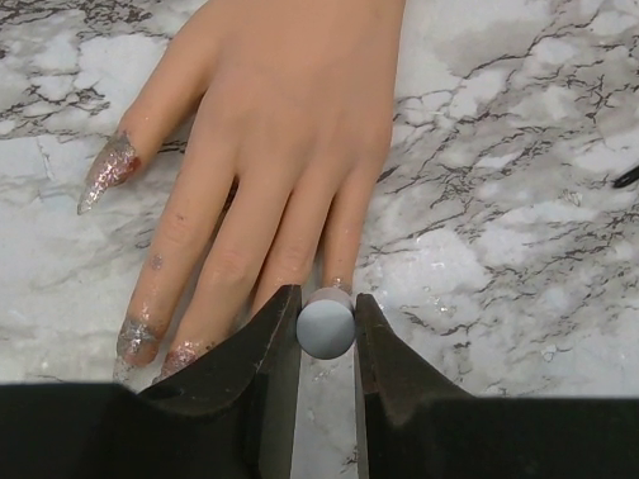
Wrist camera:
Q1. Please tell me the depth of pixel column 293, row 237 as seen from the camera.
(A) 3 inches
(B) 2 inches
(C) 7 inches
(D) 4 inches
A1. C

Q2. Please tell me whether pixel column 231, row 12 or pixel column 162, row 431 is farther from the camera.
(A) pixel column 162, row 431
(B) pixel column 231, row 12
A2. B

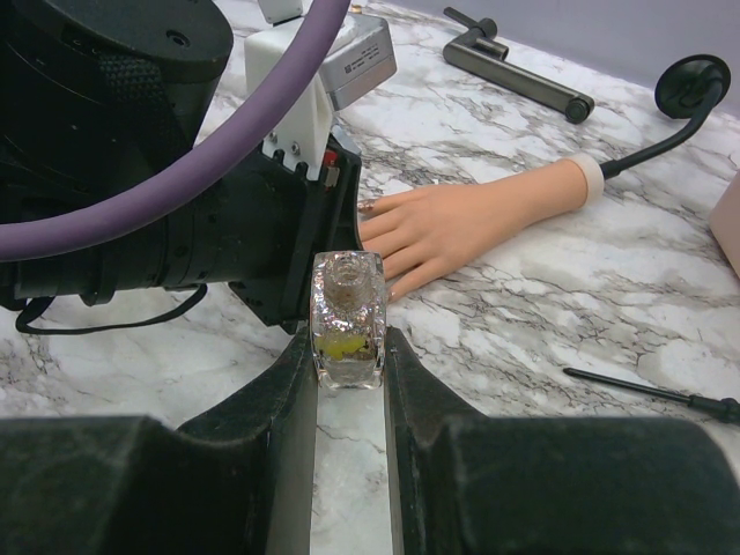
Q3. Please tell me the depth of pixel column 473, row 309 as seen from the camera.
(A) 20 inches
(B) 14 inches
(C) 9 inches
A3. B

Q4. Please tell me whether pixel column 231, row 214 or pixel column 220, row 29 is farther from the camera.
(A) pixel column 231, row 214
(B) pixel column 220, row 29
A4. A

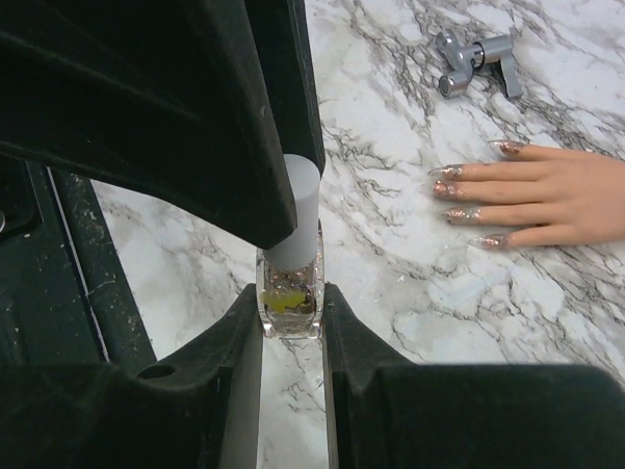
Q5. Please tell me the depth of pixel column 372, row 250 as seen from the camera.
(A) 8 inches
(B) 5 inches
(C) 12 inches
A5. C

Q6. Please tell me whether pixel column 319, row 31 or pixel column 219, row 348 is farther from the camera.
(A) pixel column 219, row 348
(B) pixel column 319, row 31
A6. B

